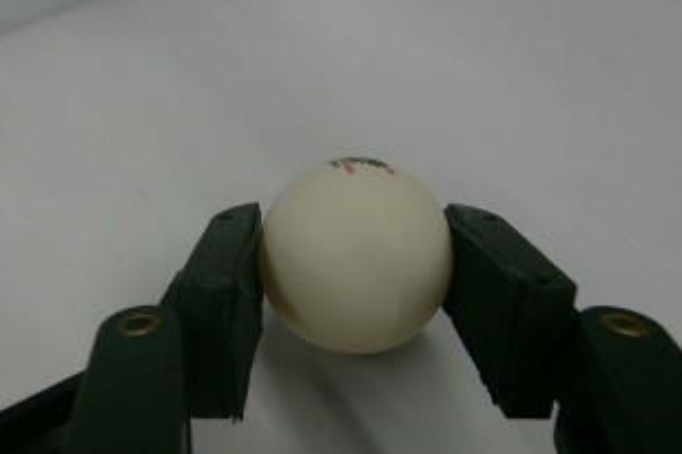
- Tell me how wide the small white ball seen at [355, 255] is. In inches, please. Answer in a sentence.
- The small white ball seen at [355, 255] is roughly 1.3 in across.
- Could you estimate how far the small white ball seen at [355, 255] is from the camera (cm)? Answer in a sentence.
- Looking through the camera, the small white ball seen at [355, 255] is about 7.2 cm away.
